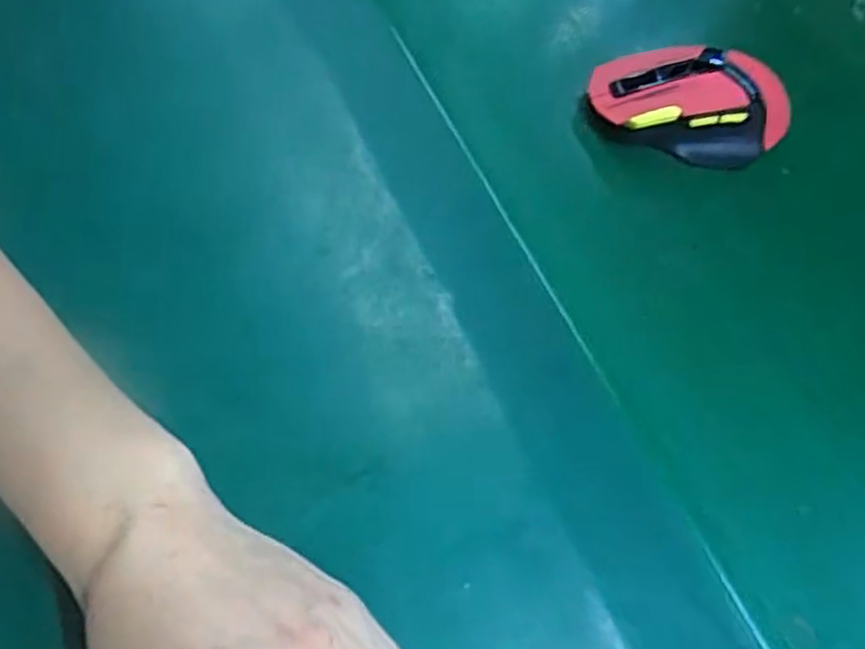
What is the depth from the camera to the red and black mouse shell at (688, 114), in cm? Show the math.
Edge pixels: (584, 93), (791, 116)
Real size across the view: about 12.1 cm
Apparent size = sqrt((791 - 584)^2 + (116 - 93)^2) = 208 px
Focal length: about 760 px
Depth = focal length * real size / apparent size = 760 * 12.1 / 208 = 44.2 cm
